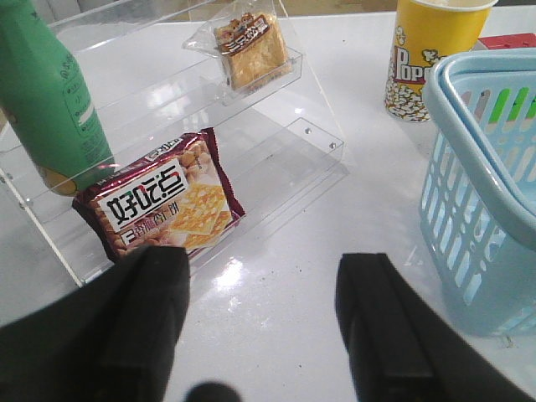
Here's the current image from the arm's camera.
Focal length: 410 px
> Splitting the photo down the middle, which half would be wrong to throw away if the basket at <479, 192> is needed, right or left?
right
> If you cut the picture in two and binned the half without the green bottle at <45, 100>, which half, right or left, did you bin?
right
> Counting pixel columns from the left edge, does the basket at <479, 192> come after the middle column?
yes
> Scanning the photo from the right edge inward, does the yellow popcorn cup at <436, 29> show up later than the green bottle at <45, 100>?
no
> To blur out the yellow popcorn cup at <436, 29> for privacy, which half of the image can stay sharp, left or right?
left
